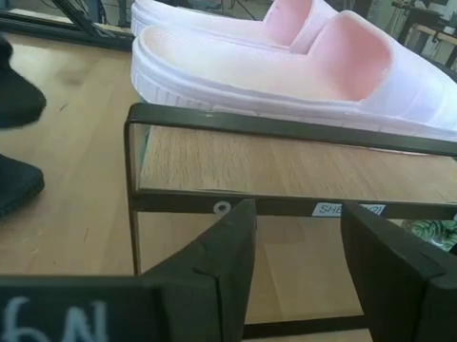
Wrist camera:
**What's the sideways correction so the jaws line up with the black rubber slide sandal @ (3,181) in millimeters?**
left 242mm

